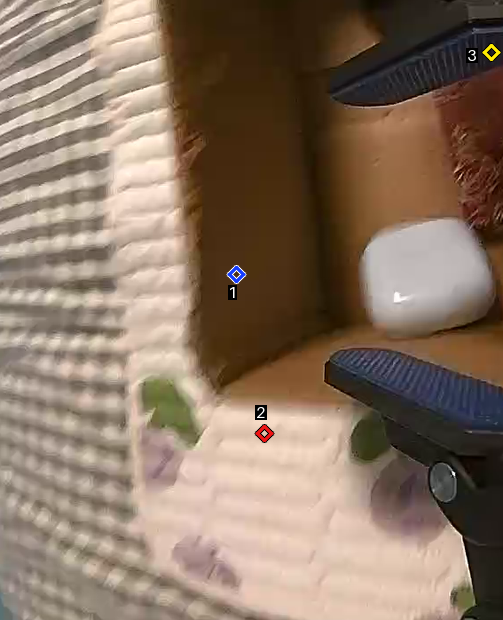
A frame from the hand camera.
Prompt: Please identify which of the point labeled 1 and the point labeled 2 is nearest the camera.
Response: point labeled 1

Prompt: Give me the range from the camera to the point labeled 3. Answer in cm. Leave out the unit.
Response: 8.3

